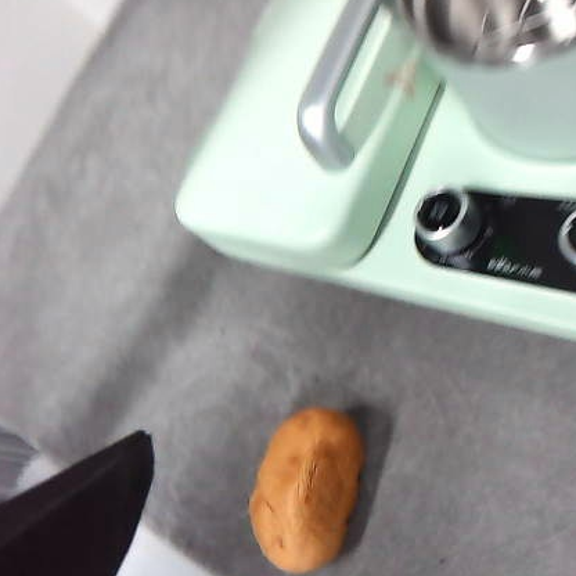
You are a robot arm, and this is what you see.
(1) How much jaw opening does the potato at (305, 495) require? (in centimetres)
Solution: 6 centimetres.
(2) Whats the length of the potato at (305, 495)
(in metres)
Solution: 0.09 metres.
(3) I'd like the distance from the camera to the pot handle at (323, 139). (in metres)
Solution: 0.35 metres.
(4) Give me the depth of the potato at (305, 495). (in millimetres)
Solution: 345 millimetres.
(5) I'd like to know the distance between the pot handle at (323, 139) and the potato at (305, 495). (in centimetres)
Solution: 20 centimetres.
